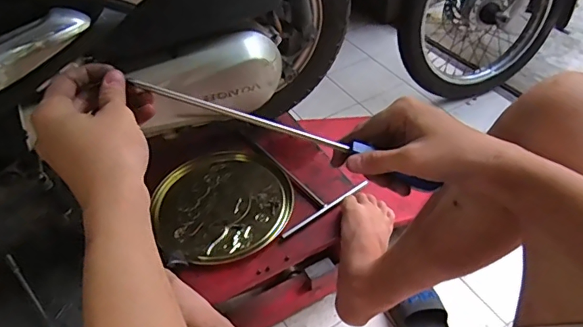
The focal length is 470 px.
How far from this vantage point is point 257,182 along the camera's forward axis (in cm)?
89.9

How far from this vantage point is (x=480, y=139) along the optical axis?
1.241 ft

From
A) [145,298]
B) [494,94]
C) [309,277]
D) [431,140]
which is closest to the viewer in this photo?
[145,298]

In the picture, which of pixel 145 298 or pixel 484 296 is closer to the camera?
pixel 145 298

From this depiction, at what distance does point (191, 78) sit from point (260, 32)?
0.421 ft

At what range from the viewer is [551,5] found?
1407 mm

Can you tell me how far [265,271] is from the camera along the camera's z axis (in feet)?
2.493

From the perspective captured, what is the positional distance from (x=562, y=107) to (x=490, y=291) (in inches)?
28.02

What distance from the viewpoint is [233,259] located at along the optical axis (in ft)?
2.563

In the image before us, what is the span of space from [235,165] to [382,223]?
1.054 feet

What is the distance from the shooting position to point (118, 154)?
11.76 inches

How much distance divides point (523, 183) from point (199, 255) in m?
0.562

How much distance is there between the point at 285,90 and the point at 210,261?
1.216 ft

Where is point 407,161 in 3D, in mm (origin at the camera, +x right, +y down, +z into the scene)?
(93, -1, 375)

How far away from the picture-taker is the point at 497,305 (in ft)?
3.300

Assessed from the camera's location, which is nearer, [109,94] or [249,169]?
[109,94]

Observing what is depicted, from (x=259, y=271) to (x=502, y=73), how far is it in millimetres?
1128

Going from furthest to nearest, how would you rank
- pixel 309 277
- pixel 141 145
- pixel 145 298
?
pixel 309 277, pixel 141 145, pixel 145 298

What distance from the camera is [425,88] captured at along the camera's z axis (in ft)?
4.829

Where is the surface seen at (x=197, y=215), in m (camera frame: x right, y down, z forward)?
(-0.172, 0.096, 0.851)

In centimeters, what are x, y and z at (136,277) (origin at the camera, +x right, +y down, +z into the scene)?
(-8.9, 6.5, 26.7)

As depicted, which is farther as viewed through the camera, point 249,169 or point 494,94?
point 494,94

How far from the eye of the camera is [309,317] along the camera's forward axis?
1031 mm
